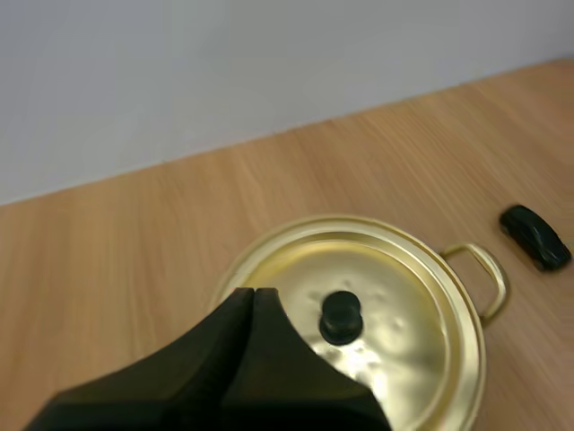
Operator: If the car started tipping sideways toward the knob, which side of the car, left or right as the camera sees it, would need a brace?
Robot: Left.
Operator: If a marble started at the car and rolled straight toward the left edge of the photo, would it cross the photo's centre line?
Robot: Yes.
